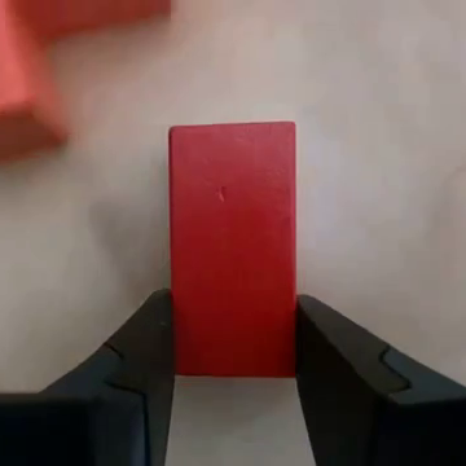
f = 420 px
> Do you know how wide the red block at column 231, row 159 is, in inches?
roughly 1.1 in
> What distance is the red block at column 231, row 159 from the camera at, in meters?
Looks like 0.098 m.
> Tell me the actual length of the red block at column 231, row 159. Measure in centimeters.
I'd put the red block at column 231, row 159 at 5.9 cm.
